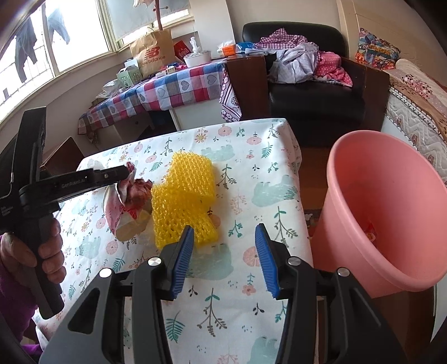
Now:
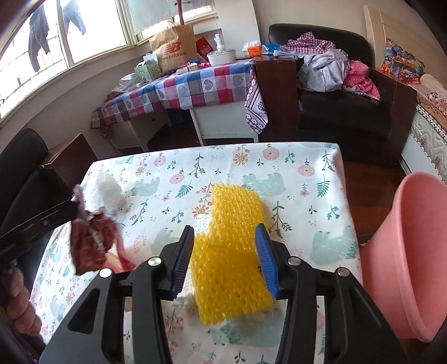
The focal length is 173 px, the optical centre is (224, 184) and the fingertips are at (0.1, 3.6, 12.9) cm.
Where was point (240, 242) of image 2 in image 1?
[188, 186]
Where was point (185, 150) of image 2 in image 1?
[158, 137]
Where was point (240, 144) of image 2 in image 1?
[201, 127]
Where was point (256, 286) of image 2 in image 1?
[202, 220]
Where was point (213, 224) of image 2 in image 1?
[168, 176]
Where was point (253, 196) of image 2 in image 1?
[204, 160]
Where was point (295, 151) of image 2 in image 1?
[245, 127]
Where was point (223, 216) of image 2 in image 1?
[177, 171]
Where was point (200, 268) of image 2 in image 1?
[158, 206]
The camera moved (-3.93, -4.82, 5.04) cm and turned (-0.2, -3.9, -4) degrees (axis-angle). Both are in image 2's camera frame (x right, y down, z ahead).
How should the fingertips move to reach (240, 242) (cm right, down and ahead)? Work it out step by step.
Same point in image 1: (188, 186)
Lens distortion: small
Corrected for the turn = (188, 186) rotated by (0.2, 3.9, 4) degrees = (200, 183)
Disparity in y = 183 − 242 = -59 px
Pixels from centre = 183 − 184 = -1 px
Depth = (focal length × move down − pixels from centre × move ahead) ÷ disparity = (173 × (-4.82) − (-1) × 5.04) ÷ (-59) = (-833.86 − (-5.04)) ÷ (-59) = -828.82 ÷ (-59) = 14.0 cm
Right of the camera ≈ 1.4 cm
Down from the camera ≈ 5.0 cm
From the fingertips = (right, down, depth) − fingertips = (1.4, 5.0, 14.0) − (0.1, 3.6, 12.9) = (1.3, 1.4, 1.1) cm
Is that point where the fingertips would close? maybe
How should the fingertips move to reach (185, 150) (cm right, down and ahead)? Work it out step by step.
Same point in image 1: (158, 137)
Lens distortion: too large to triangulate
Depth by eye ≈ 27.9 cm
Right of the camera ≈ -6.4 cm
Down from the camera ≈ -5.7 cm
From the fingertips = (right, down, depth) − fingertips = (-6.4, -5.7, 27.9) − (0.1, 3.6, 12.9) = (-6.5, -9.3, 15.0) cm
Is that point where the fingertips would close? no
